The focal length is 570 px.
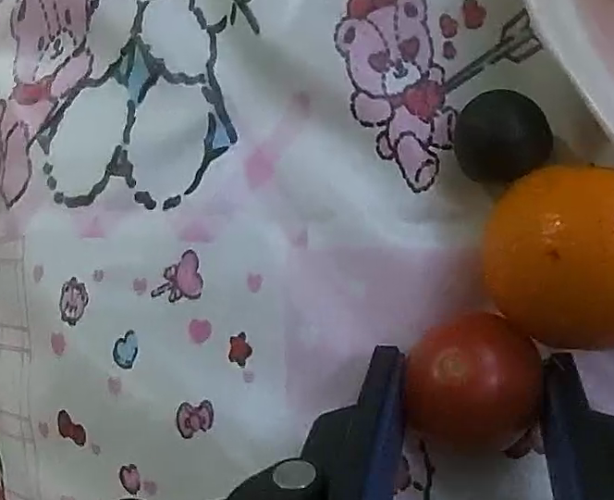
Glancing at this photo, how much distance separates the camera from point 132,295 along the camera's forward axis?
13.2cm

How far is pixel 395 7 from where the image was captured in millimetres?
133

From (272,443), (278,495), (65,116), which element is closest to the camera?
(278,495)

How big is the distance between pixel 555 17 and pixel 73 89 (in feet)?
0.410

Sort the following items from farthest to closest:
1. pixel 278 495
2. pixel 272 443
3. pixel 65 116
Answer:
pixel 65 116, pixel 272 443, pixel 278 495

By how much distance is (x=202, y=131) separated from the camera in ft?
0.460

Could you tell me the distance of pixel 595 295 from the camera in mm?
94

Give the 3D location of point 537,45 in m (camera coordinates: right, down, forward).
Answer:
(0.055, -0.051, 0.126)

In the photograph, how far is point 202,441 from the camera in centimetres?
12.4

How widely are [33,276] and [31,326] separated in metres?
0.013

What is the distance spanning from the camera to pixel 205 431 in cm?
12.4

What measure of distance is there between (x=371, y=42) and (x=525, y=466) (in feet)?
0.353

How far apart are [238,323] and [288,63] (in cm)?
6.4

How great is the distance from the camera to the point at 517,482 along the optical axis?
0.116 metres

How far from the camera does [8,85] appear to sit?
0.504 feet

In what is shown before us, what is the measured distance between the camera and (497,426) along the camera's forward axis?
0.333 feet

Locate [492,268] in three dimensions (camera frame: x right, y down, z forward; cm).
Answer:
(3.6, 0.4, 10.6)

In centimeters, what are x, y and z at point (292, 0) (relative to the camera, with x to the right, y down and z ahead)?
(-0.6, -6.3, 13.7)

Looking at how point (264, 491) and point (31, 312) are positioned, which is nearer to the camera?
point (264, 491)

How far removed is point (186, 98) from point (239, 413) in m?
0.077

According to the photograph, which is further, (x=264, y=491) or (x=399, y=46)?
(x=399, y=46)

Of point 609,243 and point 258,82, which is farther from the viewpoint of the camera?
point 258,82

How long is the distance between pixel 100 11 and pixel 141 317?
0.276ft
